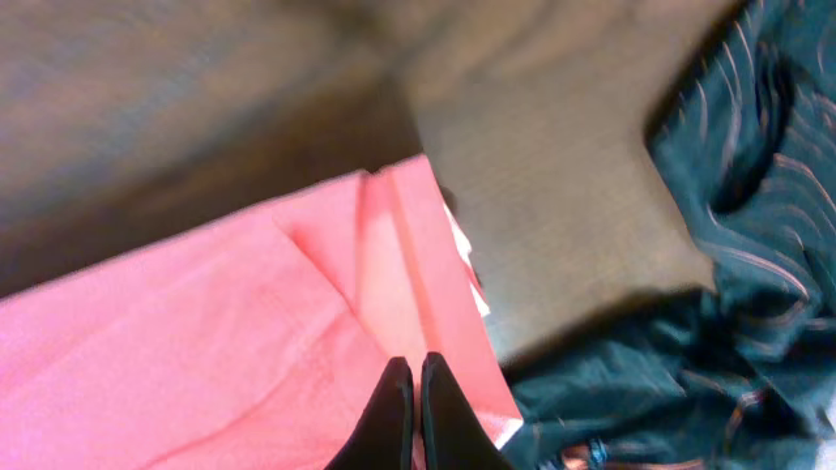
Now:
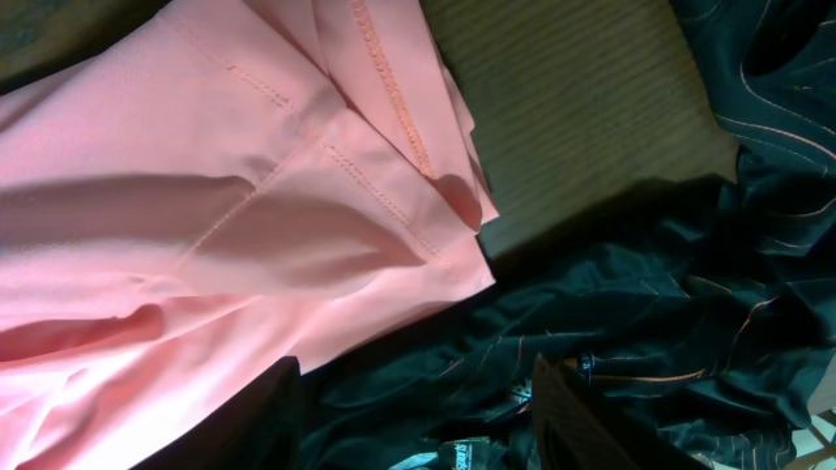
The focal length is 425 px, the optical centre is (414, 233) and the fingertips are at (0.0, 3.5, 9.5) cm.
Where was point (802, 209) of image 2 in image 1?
[770, 316]
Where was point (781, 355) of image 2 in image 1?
[771, 446]
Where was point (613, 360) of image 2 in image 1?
[620, 448]
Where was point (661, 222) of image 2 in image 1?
[655, 324]
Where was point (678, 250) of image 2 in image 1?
[671, 349]
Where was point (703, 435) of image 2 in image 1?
out of view
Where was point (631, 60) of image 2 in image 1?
[623, 196]
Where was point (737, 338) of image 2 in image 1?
[728, 429]
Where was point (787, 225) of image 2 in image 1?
[759, 329]
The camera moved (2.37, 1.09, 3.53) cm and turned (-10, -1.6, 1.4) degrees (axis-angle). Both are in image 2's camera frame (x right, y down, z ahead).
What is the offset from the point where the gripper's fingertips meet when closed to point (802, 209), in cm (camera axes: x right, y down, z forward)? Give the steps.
Same point in image 1: (770, 316)
Lens distortion: small
Corrected for the turn = (770, 316) rotated by (10, 1.6, -1.4) degrees = (785, 233)
Shift in y = 233 - 209 = 24 px
Pixels from centre = 233 - 233 = 0 px
Depth = (focal length * move down - pixels from centre * move ahead) / shift = (425 * 1.09 - 0 * 3.53) / 24 = (463.25 - 0) / 24 = 463.25 / 24 = 19.3 cm
Right of the camera ≈ 17.9 cm
Down from the camera ≈ -1.1 cm
Offset = (right, down, depth) - fingertips = (17.9, -1.1, 19.3) - (0.0, 3.5, 9.5) = (17.9, -4.6, 9.8) cm
Would the fingertips close on that exact spot? no
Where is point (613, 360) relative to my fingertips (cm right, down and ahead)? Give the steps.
Same point in image 1: (620, 448)
Lens distortion: small, but there's too little parallax to triangulate reliably
Estimated depth ≈ 22.6 cm
Right of the camera ≈ 10.7 cm
Down from the camera ≈ 6.9 cm
Offset = (right, down, depth) - fingertips = (10.7, 6.9, 22.6) - (0.0, 3.5, 9.5) = (10.7, 3.4, 13.1) cm
Would the fingertips close on that exact spot? no
